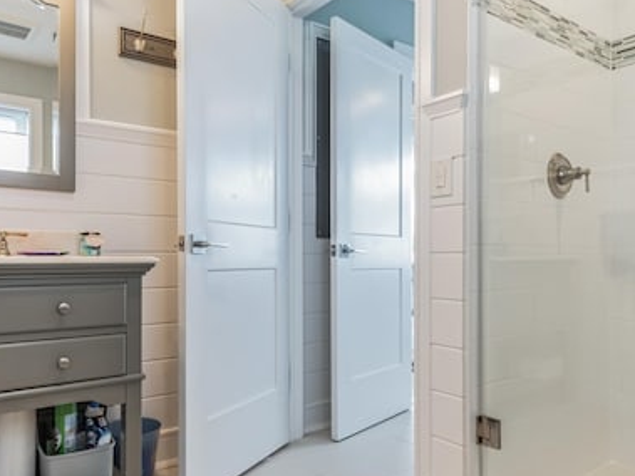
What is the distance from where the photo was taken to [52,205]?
1.73m

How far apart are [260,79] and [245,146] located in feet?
1.07

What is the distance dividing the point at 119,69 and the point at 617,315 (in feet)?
7.42

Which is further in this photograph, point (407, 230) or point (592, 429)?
point (407, 230)

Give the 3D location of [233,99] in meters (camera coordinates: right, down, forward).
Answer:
(-0.34, -0.54, 1.96)

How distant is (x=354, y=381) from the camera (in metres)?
2.54

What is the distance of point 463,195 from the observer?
167 centimetres

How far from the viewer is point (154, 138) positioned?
2.00m

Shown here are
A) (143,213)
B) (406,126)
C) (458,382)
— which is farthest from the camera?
(406,126)

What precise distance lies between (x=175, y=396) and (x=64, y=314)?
2.90ft

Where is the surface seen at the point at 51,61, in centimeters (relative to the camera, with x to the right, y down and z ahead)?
(-98, -65, 174)

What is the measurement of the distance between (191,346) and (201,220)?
45cm

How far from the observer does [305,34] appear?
253 cm

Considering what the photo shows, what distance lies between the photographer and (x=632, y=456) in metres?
2.20

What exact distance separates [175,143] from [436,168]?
3.46ft

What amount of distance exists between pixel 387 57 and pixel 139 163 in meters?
1.54

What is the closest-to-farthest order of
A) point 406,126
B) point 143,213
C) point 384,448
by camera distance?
1. point 143,213
2. point 384,448
3. point 406,126

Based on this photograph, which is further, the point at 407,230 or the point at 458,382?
the point at 407,230

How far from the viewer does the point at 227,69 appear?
1.92 metres

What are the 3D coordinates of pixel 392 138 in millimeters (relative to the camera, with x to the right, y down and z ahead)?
(393, -543, 2838)

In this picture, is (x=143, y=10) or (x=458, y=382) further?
(x=143, y=10)

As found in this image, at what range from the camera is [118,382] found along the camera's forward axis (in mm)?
1392

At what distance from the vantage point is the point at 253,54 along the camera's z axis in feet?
6.85
